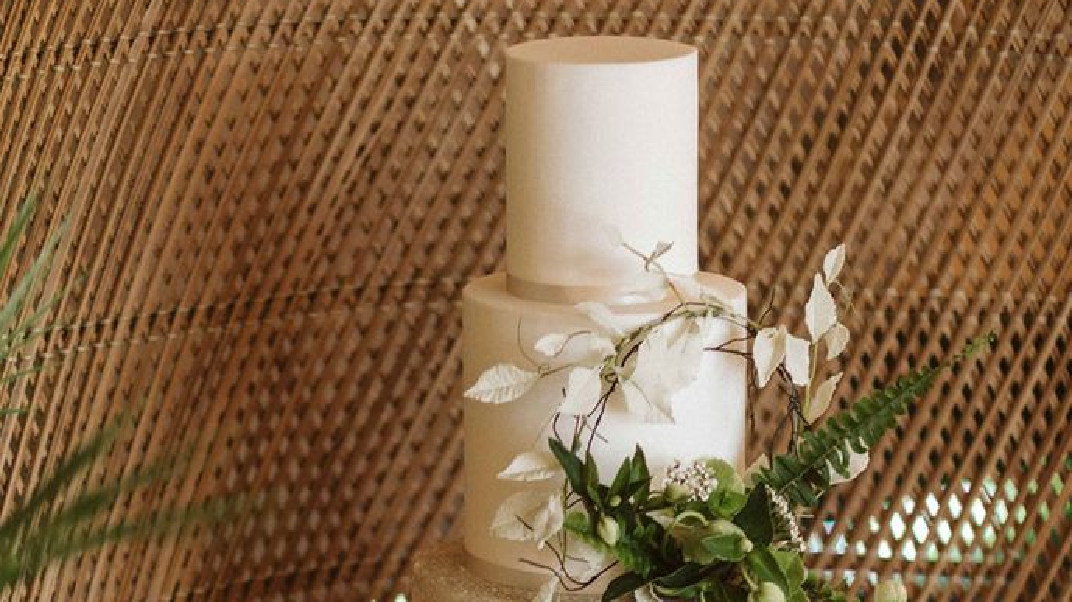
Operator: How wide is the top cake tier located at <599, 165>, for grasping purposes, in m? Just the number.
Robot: 0.10
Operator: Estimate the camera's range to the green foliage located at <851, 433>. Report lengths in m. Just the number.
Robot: 1.42
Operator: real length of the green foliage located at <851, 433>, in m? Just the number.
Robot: 0.15
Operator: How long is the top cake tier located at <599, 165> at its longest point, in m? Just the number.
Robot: 0.14
